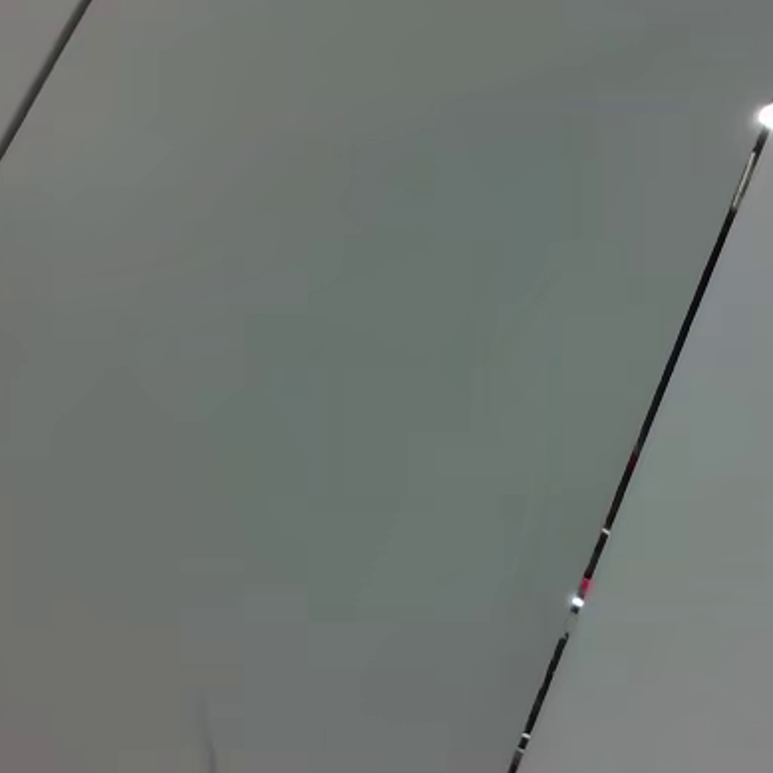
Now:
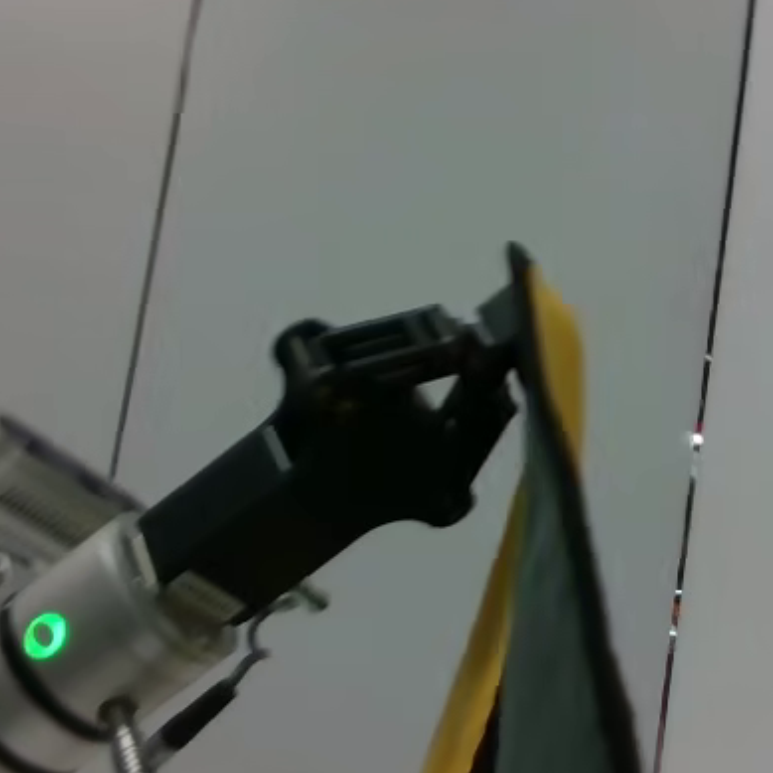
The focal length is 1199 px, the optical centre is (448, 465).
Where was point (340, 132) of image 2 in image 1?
[133, 384]
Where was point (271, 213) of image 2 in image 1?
[3, 470]
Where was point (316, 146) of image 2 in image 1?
[95, 395]
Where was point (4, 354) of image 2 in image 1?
out of view
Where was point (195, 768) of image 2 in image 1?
out of view
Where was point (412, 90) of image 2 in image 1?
[245, 353]
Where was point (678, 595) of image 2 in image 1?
out of view
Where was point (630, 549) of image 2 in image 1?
out of view
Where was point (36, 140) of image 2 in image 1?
out of view
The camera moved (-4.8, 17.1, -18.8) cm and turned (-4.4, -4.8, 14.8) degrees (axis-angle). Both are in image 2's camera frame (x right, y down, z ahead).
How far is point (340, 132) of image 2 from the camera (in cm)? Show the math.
Match in image 1: (133, 384)
Lens distortion: small
Without the rotation = (133, 384) rotated by (4.4, 4.8, -14.8) degrees = (214, 364)
Disparity in y = 364 − 132 = 232 px
Pixels from centre = 364 − 465 = -101 px
Depth = (focal length × move down − pixels from centre × move ahead) ÷ disparity = (1199 × 17.1 − (-101) × (-18.8)) ÷ 232 = (20502.9 − 1898.8) ÷ 232 = 18604.1 ÷ 232 = 80.2 cm
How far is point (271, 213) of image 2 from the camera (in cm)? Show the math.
Match in image 1: (3, 470)
Lens distortion: small
Without the rotation = (3, 470) rotated by (4.4, 4.8, -14.8) degrees = (117, 478)
Disparity in y = 478 − 213 = 265 px
Pixels from centre = 478 − 465 = 13 px
Depth = (focal length × move down − pixels from centre × move ahead) ÷ disparity = (1199 × 17.1 − 13 × (-18.8)) ÷ 265 = (20502.9 − (-244.4)) ÷ 265 = 20747.3 ÷ 265 = 78.3 cm
